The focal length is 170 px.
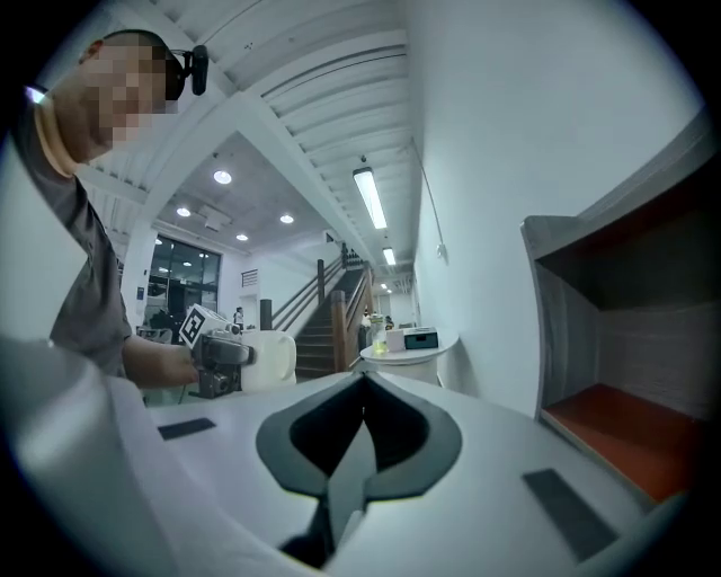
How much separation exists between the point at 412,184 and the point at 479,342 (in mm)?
2113

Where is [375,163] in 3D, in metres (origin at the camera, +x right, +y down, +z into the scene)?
(0.133, -1.427, 1.689)

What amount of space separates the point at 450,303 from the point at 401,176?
168.1 centimetres

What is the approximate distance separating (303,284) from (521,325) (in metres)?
4.123

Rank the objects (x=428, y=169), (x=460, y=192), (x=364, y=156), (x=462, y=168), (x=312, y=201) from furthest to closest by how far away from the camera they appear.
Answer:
(x=312, y=201), (x=364, y=156), (x=428, y=169), (x=460, y=192), (x=462, y=168)

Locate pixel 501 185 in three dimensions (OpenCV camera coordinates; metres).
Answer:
(0.400, -0.301, 0.369)

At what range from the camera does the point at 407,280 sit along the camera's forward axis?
549.7cm

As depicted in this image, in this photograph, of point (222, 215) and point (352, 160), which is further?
point (222, 215)

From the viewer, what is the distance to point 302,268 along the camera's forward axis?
4.077 metres

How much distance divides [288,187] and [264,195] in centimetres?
98.3

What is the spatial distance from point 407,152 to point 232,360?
2.171 metres

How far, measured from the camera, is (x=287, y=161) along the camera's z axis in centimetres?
130.0

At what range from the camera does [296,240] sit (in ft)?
23.712

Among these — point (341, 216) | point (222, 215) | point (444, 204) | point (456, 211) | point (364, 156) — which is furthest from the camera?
point (222, 215)

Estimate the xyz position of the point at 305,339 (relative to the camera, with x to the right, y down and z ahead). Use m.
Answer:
(-1.147, 1.004, 3.190)

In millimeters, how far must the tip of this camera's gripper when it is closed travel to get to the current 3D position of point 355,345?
3074

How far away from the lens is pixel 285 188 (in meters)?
4.759

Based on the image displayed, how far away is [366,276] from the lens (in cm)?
413.9

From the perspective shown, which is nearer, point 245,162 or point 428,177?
point 428,177

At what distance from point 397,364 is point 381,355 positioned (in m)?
0.079

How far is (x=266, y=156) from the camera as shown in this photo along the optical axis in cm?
117.3

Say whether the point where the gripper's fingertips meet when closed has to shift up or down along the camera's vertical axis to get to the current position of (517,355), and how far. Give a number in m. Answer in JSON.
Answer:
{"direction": "down", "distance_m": 0.147}

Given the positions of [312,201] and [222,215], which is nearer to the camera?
[312,201]

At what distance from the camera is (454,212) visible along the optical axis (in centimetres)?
82.1

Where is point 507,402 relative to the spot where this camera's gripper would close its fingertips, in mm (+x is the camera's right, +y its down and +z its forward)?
(496, 336, 305)

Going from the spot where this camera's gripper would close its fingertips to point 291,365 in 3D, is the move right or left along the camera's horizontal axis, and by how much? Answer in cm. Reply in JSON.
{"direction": "left", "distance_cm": 9.9}

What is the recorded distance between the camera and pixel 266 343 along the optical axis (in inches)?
8.38
